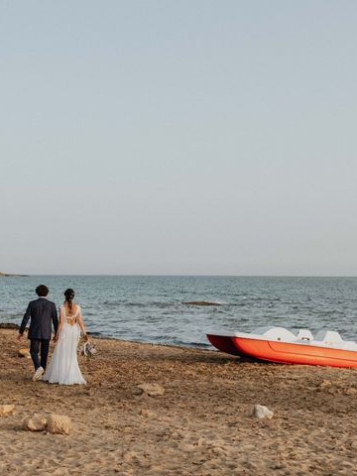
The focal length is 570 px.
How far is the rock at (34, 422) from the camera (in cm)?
762.9
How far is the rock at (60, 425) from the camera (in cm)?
753.1
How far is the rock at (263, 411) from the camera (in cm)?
884.4
